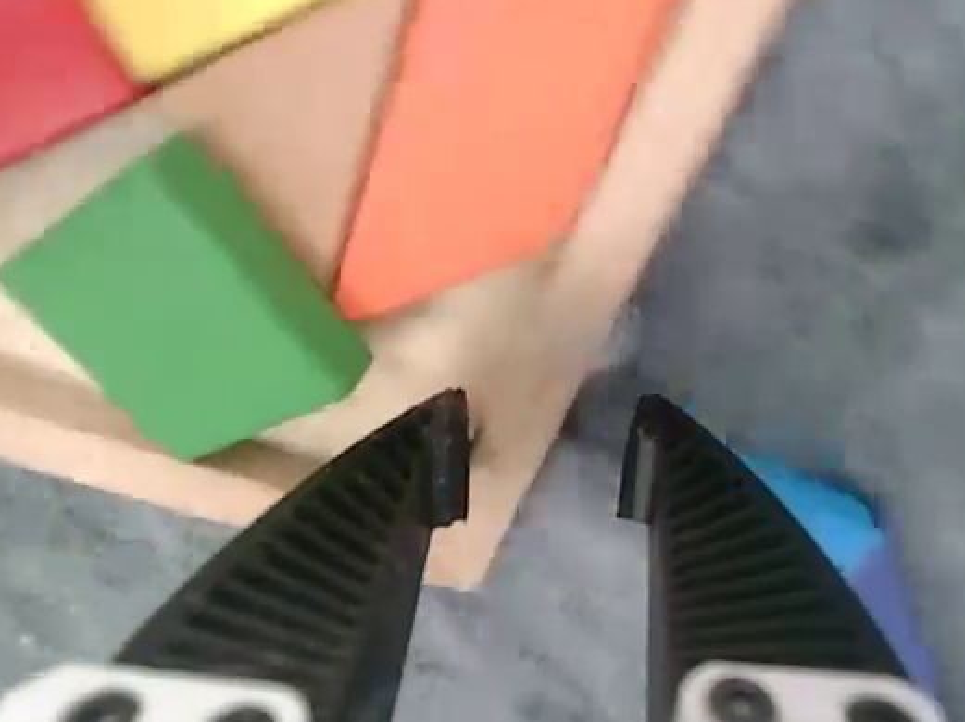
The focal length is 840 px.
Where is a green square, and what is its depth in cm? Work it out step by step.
Position in the image: (167, 291)
Edge pixels: (90, 196), (270, 424)
Span in the image = sqrt((270 - 90)^2 + (424 - 196)^2) = 290 px
Physical span ≈ 3.7 cm
Depth = focal length * physical span / span in the image = 840 * 3.7 / 290 = 10.7 cm
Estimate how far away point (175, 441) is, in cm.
11.9
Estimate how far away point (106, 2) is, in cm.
9.6
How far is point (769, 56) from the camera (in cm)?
10.3
